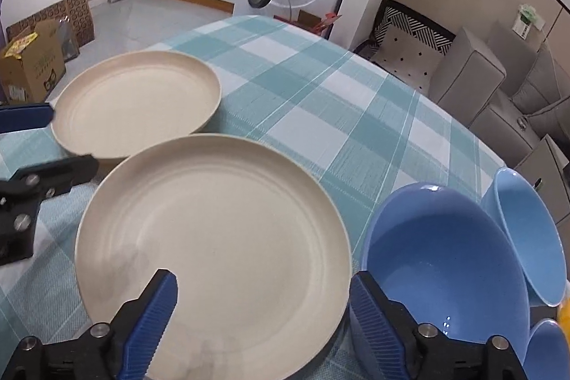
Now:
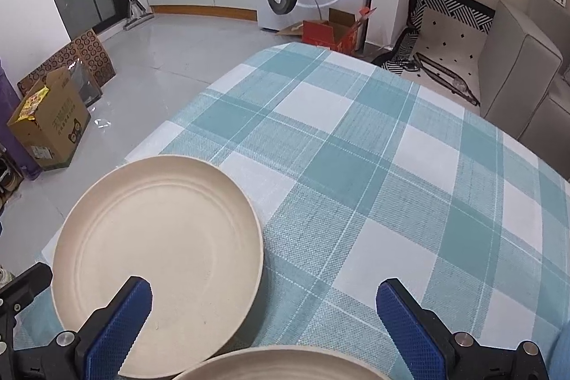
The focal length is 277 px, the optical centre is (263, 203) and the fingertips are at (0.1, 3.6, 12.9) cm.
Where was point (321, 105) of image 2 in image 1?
[274, 50]
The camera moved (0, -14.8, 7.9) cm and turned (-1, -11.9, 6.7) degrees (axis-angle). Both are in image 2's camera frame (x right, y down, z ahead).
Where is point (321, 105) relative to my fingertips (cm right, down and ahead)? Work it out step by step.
In image 1: (274, 50)
Lens distortion: too large to triangulate
Depth ≈ 31.5 cm
Right of the camera ≈ 7.0 cm
Down from the camera ≈ -11.8 cm
Offset = (right, down, depth) − fingertips = (7.0, -11.8, 31.5) − (0.1, 3.6, 12.9) = (6.9, -15.4, 18.6) cm
Is that point where the fingertips would close? no
